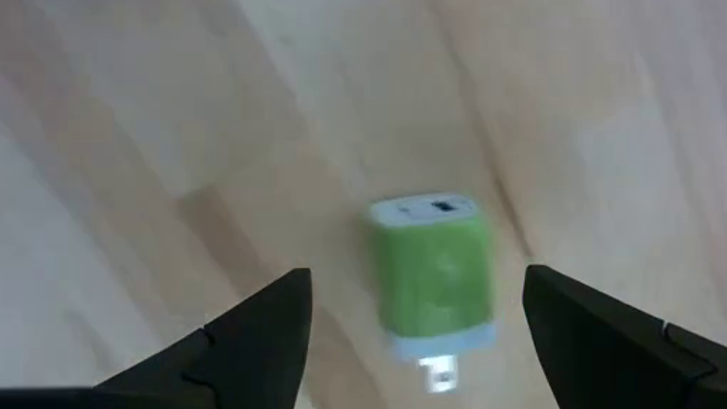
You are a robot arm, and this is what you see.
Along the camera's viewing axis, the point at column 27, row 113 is 12.6 cm out.
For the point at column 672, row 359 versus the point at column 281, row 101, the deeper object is the point at column 281, row 101.
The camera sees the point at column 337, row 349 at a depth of 14.7 cm.
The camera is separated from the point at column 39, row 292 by 14.0 cm.
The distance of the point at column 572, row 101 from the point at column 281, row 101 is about 8.0 cm.
